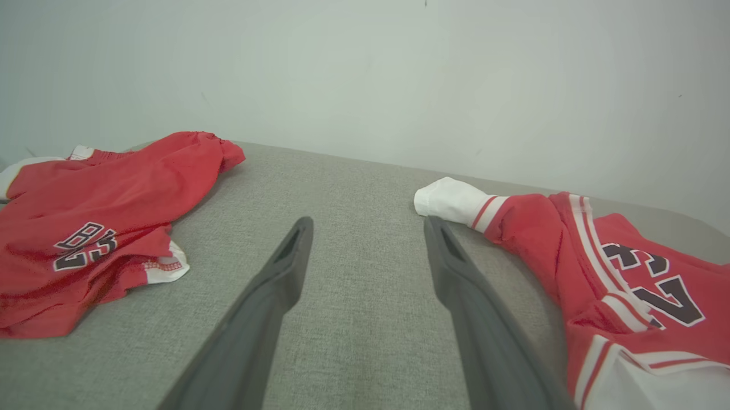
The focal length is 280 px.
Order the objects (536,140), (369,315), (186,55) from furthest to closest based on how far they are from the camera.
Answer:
1. (536,140)
2. (186,55)
3. (369,315)

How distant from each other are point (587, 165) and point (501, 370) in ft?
2.474

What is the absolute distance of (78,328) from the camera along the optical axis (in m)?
0.167

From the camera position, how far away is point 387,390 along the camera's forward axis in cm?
16.7

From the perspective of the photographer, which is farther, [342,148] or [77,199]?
[342,148]

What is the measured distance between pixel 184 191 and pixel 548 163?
0.700 meters

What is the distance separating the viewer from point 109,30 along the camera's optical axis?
1.597 feet

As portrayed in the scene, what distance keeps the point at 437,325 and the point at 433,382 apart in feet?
0.134

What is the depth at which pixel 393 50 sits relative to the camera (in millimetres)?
510

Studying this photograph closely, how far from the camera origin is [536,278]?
0.256 m

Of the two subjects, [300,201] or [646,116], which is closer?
[300,201]

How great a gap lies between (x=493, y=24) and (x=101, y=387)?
0.682 m

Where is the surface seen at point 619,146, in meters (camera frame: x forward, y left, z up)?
(0.592, -0.573, 0.163)

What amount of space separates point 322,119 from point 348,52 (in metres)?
0.136

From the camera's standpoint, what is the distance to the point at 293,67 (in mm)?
525

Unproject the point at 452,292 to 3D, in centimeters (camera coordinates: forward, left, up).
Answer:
(8.2, -2.6, -2.2)

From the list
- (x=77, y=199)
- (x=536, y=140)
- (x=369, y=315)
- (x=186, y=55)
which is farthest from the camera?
(x=536, y=140)

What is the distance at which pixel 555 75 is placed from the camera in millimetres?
524

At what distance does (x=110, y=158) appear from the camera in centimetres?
30.3

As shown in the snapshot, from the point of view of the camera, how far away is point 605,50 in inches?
19.65

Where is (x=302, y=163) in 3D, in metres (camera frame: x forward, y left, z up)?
(0.399, 0.091, 0.080)

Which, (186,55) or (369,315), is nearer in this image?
(369,315)

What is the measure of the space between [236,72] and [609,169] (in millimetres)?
846
